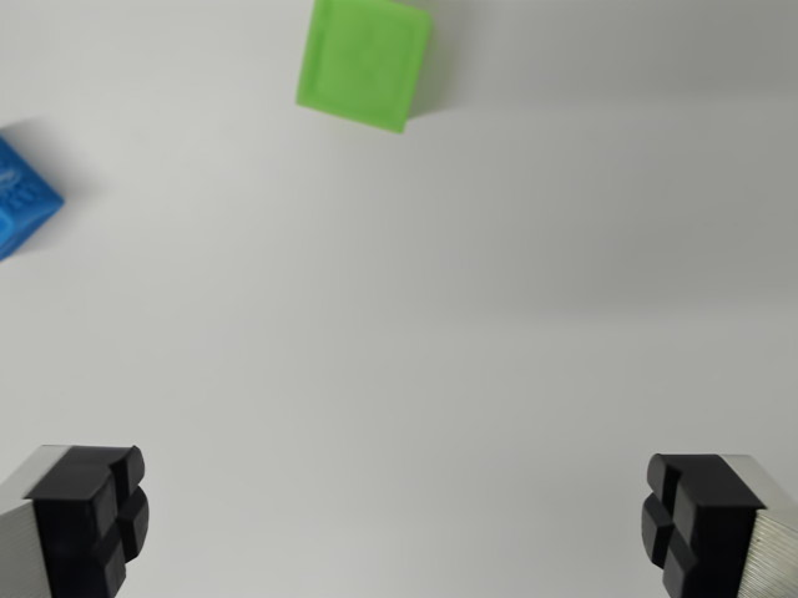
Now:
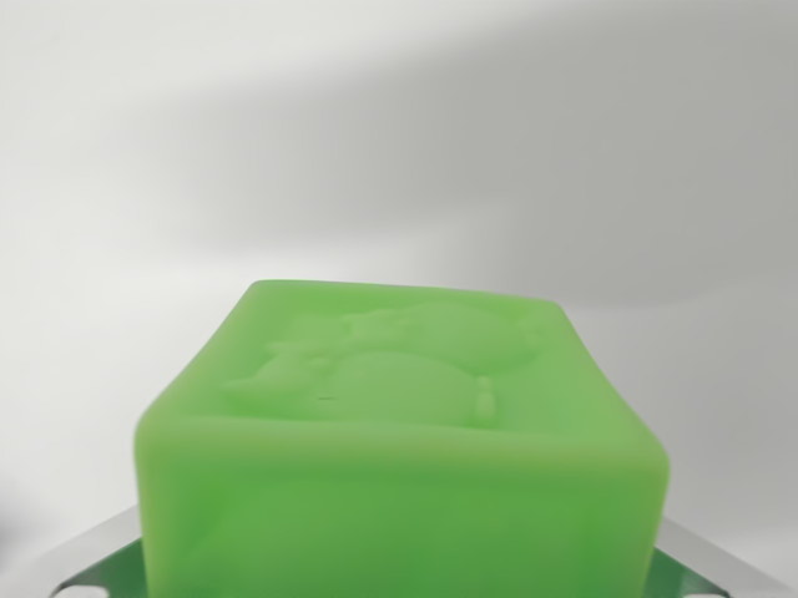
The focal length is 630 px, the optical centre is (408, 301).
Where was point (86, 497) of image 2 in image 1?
[133, 170]
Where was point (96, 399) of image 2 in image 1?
[149, 104]
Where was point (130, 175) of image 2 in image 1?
out of view
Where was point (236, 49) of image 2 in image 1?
out of view
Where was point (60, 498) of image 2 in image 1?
[117, 168]
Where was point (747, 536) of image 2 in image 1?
[522, 247]
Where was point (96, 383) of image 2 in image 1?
[150, 93]
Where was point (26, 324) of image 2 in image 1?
[113, 49]
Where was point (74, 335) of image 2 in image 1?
[141, 60]
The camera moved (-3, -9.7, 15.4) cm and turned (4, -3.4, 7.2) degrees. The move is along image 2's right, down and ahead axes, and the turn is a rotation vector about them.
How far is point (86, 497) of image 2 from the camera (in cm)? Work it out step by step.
Same point in image 1: (133, 170)
Lens distortion: small
Without the rotation = (133, 170) rotated by (-4, 3.4, -7.2) degrees = (168, 250)
Shift in y = 250 − 497 = -247 px
Pixels from centre = 250 − 301 = -51 px
Depth = (focal length × move down − pixels from centre × move ahead) / shift = (630 × (-9.7) − (-51) × 15.4) / (-247) = (-6111 − (-785.4)) / (-247) = -5325.6 / (-247) = 21.6 cm
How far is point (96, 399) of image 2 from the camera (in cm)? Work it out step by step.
Same point in image 1: (149, 104)
Lens distortion: small
Without the rotation = (149, 104) rotated by (-4, 3.4, -7.2) degrees = (177, 185)
Shift in y = 185 − 399 = -214 px
Pixels from centre = 185 − 301 = -116 px
Depth = (focal length × move down − pixels from centre × move ahead) / shift = (630 × (-9.7) − (-116) × 15.4) / (-214) = (-6111 − (-1786.4)) / (-214) = -4324.6 / (-214) = 20.2 cm
